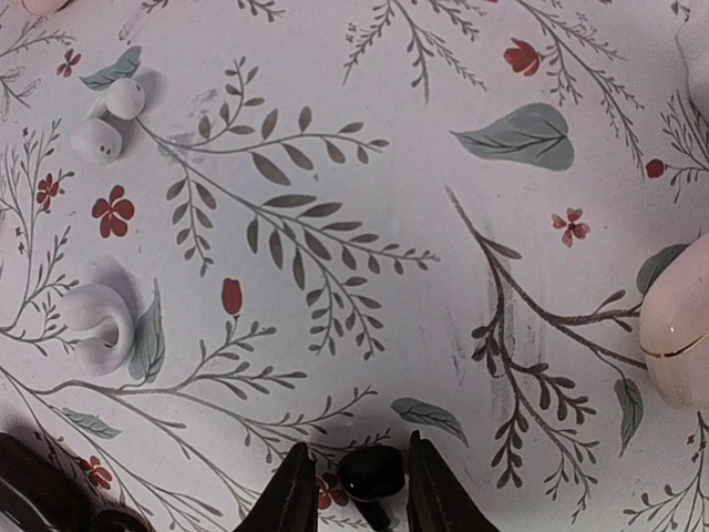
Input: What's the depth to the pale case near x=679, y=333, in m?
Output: That's 0.069m.
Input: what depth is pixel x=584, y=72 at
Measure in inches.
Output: That's 3.5in.
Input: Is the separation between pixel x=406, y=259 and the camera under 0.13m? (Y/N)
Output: Y
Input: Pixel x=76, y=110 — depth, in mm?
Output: Close to 99mm.
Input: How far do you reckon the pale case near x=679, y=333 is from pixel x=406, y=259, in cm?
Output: Straight line: 7.4cm.
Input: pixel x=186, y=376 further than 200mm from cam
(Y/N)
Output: N
